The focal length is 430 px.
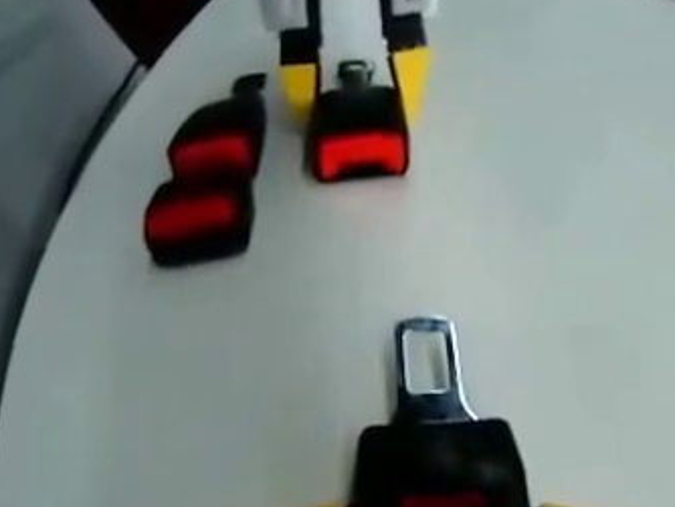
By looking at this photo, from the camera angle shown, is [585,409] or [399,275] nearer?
[585,409]

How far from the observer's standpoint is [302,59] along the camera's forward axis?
8.86 inches

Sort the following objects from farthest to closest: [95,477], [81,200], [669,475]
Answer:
[81,200], [95,477], [669,475]

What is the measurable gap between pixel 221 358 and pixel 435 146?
168 millimetres

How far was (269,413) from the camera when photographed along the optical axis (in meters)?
0.147

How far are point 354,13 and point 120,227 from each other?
37.9cm

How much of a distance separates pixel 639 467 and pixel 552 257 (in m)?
0.103

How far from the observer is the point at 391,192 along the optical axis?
219 millimetres

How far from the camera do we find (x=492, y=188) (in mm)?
215

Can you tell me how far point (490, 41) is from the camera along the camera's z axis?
374mm

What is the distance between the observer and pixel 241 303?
0.182 meters

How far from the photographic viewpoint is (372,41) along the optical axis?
37.9 centimetres

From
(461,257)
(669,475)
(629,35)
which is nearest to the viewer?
(669,475)

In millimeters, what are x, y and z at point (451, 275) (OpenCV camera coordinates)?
(49, 9, 179)

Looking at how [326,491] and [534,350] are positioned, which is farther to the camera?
[534,350]

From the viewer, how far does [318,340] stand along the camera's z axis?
0.165 m

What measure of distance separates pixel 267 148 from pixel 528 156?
15.8 centimetres

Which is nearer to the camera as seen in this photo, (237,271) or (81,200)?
(237,271)

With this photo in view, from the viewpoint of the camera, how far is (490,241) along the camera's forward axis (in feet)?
0.622

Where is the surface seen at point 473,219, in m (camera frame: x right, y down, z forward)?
(0.066, -0.018, 0.201)

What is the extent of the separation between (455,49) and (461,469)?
364 mm

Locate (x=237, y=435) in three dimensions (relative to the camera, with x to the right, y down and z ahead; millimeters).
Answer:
(-39, 64, 142)
